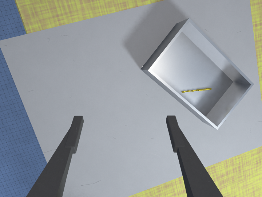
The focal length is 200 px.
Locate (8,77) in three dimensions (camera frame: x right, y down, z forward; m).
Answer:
(-0.595, -0.100, 0.973)

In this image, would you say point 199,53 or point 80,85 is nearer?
point 80,85

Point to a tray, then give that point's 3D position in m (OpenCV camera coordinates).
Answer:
(197,72), at (0.108, -0.042, 0.324)

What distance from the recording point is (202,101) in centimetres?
33.4

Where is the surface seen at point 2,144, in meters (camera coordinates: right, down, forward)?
(-0.655, 0.232, 1.023)

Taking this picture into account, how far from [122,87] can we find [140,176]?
0.510 ft

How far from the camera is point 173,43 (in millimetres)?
307

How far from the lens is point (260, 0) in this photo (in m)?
0.326

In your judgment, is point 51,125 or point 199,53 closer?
point 51,125

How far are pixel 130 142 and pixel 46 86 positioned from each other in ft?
0.504

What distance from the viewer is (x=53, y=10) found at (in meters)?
0.270

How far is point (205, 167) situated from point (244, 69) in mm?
186

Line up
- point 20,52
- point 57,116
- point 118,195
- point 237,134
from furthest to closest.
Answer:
point 237,134 → point 118,195 → point 57,116 → point 20,52

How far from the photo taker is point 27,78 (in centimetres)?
27.9

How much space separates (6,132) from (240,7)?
3.647 feet

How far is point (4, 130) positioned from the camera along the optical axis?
101.3 cm

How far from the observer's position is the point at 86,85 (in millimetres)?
296

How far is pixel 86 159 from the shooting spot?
0.317 meters
